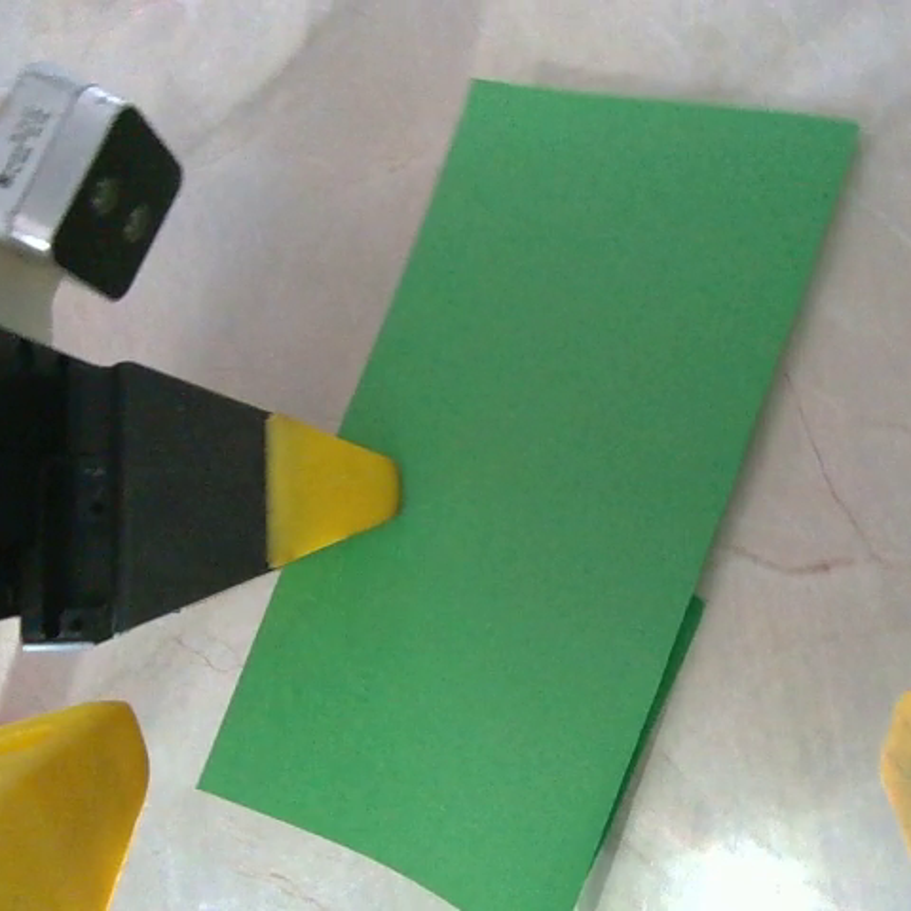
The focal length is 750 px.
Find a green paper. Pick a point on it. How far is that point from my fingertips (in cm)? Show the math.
Where the fingertips would meet: pixel (512, 739), depth ~ 9.3 cm
Green paper: pixel (446, 691), depth ~ 20.1 cm
Forward = object depth - fingertip depth = 20.1 - 9.3 = 10.8 cm
Right of the fingertips ~ -1.6 cm
Down from the fingertips ~ 2.8 cm
Straight-line distance = sqrt(forward**2 + right**2 + down**2) = sqrt(10.8**2 + (-1.6)**2 + 2.8**2) = 11.3 cm
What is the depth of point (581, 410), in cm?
19.0
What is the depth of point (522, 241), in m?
0.205
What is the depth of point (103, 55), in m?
0.378
